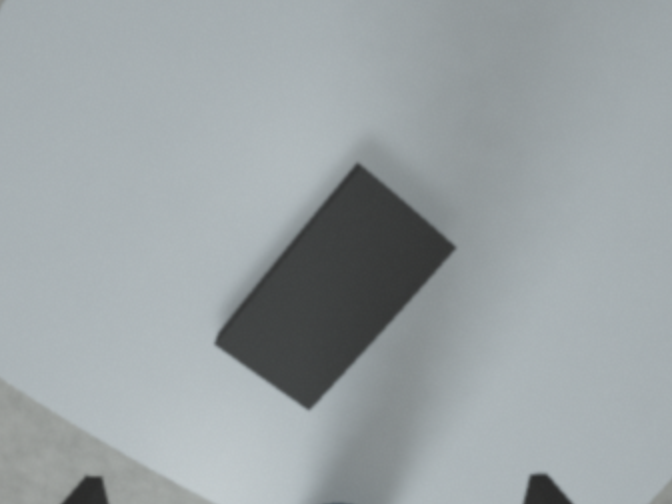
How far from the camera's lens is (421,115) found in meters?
0.394

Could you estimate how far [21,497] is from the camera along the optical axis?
1422 mm

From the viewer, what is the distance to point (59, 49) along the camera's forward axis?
0.362 m

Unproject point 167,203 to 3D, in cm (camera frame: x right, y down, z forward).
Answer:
(-12.0, -3.7, 39.6)

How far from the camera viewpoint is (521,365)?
44.7 centimetres

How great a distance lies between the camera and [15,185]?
1.254 ft

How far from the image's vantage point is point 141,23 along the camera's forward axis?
363 mm

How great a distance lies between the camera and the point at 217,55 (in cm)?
37.4

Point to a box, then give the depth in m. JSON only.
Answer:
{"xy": [335, 289], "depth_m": 0.396}

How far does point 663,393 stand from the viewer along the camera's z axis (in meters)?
0.467

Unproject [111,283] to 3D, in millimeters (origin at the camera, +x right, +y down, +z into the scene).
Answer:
(-169, 21, 407)

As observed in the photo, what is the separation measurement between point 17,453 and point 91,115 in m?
1.418

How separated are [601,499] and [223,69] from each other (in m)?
0.518
